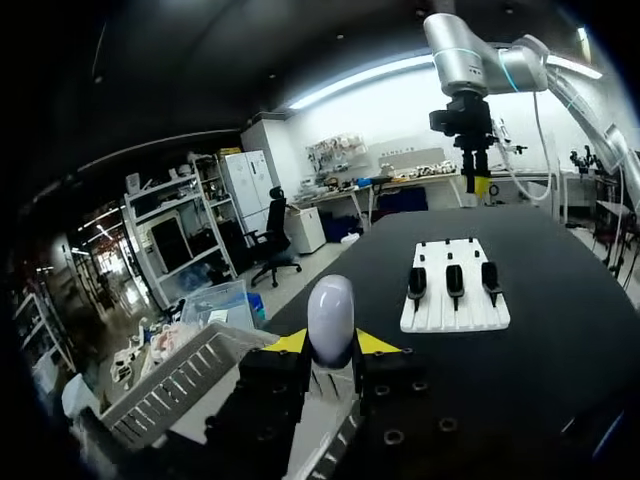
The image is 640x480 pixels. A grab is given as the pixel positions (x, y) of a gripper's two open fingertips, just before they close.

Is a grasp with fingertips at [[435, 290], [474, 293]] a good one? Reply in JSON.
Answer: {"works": true}

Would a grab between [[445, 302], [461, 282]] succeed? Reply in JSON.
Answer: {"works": false, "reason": "finger_hits_object"}

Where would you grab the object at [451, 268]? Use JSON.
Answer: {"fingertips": [[439, 292], [469, 290]]}

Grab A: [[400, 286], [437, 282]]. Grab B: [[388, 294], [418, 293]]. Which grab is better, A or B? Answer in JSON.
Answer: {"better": "A", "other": "finger_hits_object"}

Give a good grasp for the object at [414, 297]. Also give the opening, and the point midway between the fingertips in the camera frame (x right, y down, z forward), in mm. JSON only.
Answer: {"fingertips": [[402, 294], [433, 292]], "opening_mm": 50, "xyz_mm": [129, 65, 306]}

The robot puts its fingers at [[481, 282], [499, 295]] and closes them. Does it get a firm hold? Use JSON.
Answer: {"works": false, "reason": "too_narrow"}

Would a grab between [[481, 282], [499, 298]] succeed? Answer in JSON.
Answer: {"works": false, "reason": "too_narrow"}

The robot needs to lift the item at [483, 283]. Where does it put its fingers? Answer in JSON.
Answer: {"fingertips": [[475, 289], [503, 287]]}

